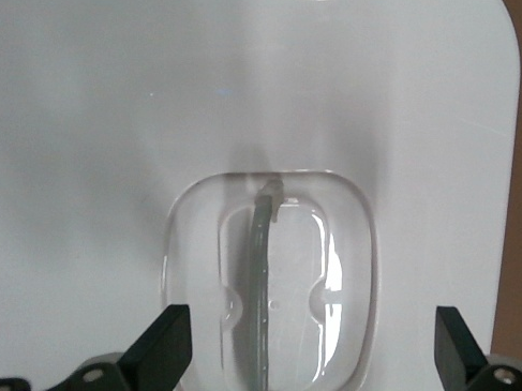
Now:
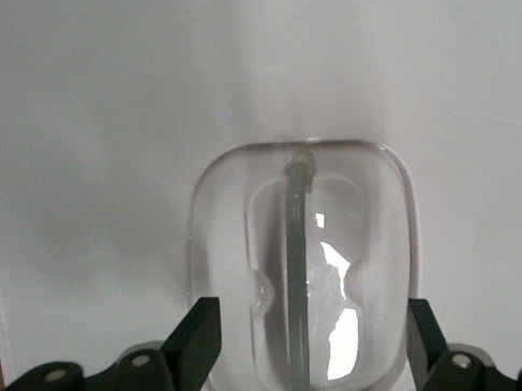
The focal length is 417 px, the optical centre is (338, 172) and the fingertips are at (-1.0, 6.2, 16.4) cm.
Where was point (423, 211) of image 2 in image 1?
[384, 234]
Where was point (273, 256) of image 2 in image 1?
[243, 275]
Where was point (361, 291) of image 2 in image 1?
[324, 309]
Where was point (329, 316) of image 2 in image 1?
[293, 330]
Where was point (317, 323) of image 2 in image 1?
[282, 336]
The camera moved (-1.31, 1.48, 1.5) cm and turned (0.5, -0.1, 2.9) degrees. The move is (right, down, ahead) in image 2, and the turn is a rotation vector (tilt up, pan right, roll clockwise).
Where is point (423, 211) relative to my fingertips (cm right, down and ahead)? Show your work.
Same point in image 1: (384, 234)
Lens distortion: small
With the camera's turn undone = (384, 234) rotated by (-0.5, 0.1, -2.9) degrees = (388, 235)
Shift in x = 388 - 423 = -35 px
Pixels from centre = 388 - 338 = 50 px
Depth = (focal length × move right - pixels from centre × move ahead) / shift = (417 × (-1.31) - 50 × 1.5) / (-35) = (-546.27 - 75) / (-35) = -621.27 / (-35) = 17.8 cm
Right of the camera = (x - centre x) × depth / focal length = (423 - 338) × 17.8 / 417 = 3.6 cm
Down from the camera = (y - centre y) × depth / focal length = (211 - 172) × 17.8 / 417 = 1.7 cm
Offset = (right, down, depth) - fingertips = (3.6, 1.7, 17.8) - (-1.0, 6.2, 16.4) = (4.6, -4.5, 1.4) cm
Is that point where the fingertips would close? no
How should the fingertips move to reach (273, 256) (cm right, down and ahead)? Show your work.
Same point in image 1: (243, 275)
Lens distortion: small
With the camera's turn undone = (243, 275) rotated by (-0.5, 0.1, -2.9) degrees = (249, 283)
Shift in y = 283 - 256 = 27 px
Pixels from centre = 283 - 172 = 111 px
Depth = (focal length × move down - pixels from centre × move ahead) / shift = (417 × 1.48 - 111 × 1.5) / 27 = (617.16 - 166.5) / 27 = 450.66 / 27 = 16.7 cm
Right of the camera = (x - centre x) × depth / focal length = (273 - 338) × 16.7 / 417 = -2.6 cm
Down from the camera = (y - centre y) × depth / focal length = (256 - 172) × 16.7 / 417 = 3.4 cm
Offset = (right, down, depth) - fingertips = (-2.6, 3.4, 16.7) - (-1.0, 6.2, 16.4) = (-1.6, -2.8, 0.3) cm
Is that point where the fingertips would close? no
